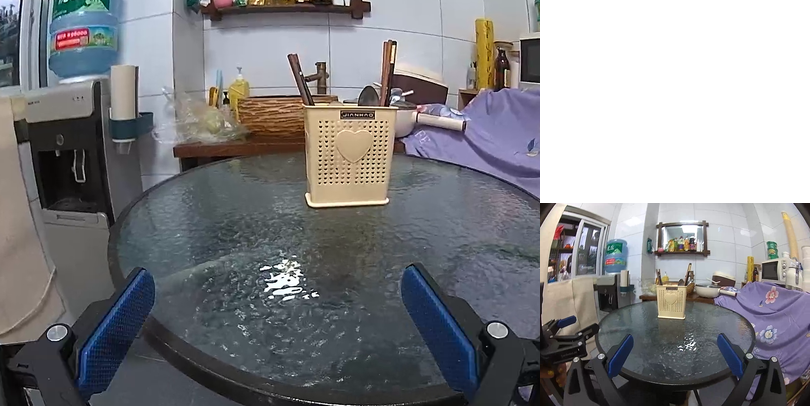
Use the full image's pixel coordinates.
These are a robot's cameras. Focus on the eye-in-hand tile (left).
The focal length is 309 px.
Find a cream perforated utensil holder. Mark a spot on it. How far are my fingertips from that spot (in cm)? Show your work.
Where the fingertips would meet: at (278, 259), depth ~ 13.1 cm
Cream perforated utensil holder: at (349, 156), depth ~ 45.5 cm
Ahead = object depth - fingertip depth = 45.5 - 13.1 = 32.4 cm
Right of the fingertips ~ 10.7 cm
Down from the fingertips ~ -6.8 cm
Straight-line distance = sqrt(ahead**2 + right**2 + down**2) = sqrt(32.4**2 + 10.7**2 + (-6.8)**2) = 34.8 cm
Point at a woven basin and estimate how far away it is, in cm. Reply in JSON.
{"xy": [274, 114], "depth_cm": 102.2}
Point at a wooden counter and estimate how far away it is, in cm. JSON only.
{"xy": [229, 148], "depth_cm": 102.1}
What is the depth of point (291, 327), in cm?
23.3
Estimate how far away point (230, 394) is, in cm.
17.9
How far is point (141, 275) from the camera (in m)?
0.099
